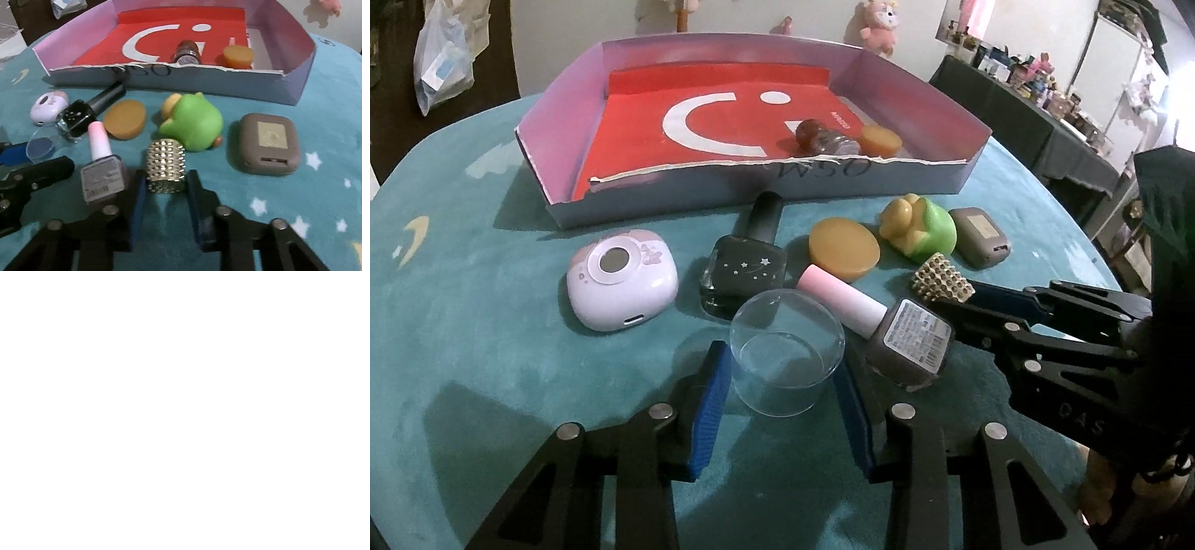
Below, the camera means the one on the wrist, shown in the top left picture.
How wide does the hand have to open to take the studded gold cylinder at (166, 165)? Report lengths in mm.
26 millimeters
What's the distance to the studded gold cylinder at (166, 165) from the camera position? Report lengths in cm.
11.4 centimeters
